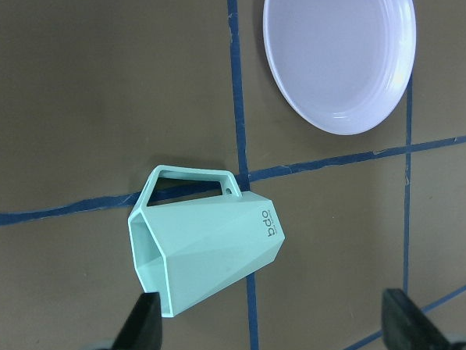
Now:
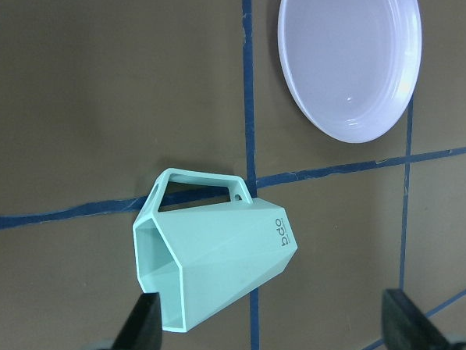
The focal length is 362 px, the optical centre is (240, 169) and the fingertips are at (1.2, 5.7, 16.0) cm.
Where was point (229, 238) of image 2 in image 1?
[213, 229]
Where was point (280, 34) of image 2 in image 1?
[265, 32]
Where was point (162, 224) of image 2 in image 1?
[149, 218]
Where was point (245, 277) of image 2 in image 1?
[231, 265]
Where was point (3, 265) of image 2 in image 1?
[9, 257]
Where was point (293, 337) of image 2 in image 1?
[293, 324]
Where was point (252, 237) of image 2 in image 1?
[236, 228]
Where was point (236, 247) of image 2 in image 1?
[220, 237]
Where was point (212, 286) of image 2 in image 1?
[197, 274]
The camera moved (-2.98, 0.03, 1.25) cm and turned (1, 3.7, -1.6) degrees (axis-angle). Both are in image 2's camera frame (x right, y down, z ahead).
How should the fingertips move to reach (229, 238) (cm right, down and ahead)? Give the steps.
In image 1: (213, 229)
Lens distortion: small
Without the rotation = (213, 229) rotated by (-1, -3.7, 1.6) degrees = (187, 235)
Parallax in x = 187 - 229 = -42 px
Pixels from centre = 187 - 240 = -53 px
Depth = (focal length * move right - pixels from centre * move ahead) / parallax = (362 * (-2.98) - (-53) * 1.25) / (-42) = (-1078.76 - (-66.25)) / (-42) = -1012.51 / (-42) = 24.1 cm
Right of the camera = (x - centre x) * depth / focal length = (229 - 240) * 24.1 / 362 = -0.7 cm
Down from the camera = (y - centre y) * depth / focal length = (238 - 169) * 24.1 / 362 = 4.6 cm
From the fingertips = (right, down, depth) - fingertips = (-0.7, 4.6, 24.1) - (1.2, 5.7, 16.0) = (-1.9, -1.1, 8.1) cm
Between the fingers? no
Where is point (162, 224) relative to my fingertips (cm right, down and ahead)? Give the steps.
In image 1: (149, 218)
Lens distortion: small
Without the rotation = (149, 218) rotated by (-1, -3.7, 1.6) degrees = (122, 222)
Parallax in x = 122 - 162 = -40 px
Pixels from centre = 122 - 240 = -118 px
Depth = (focal length * move right - pixels from centre * move ahead) / parallax = (362 * (-2.98) - (-118) * 1.25) / (-40) = (-1078.76 - (-147.5)) / (-40) = -931.26 / (-40) = 23.3 cm
Right of the camera = (x - centre x) * depth / focal length = (162 - 240) * 23.3 / 362 = -5.0 cm
Down from the camera = (y - centre y) * depth / focal length = (224 - 169) * 23.3 / 362 = 3.5 cm
From the fingertips = (right, down, depth) - fingertips = (-5.0, 3.5, 23.3) - (1.2, 5.7, 16.0) = (-6.2, -2.2, 7.3) cm
Between the fingers? no
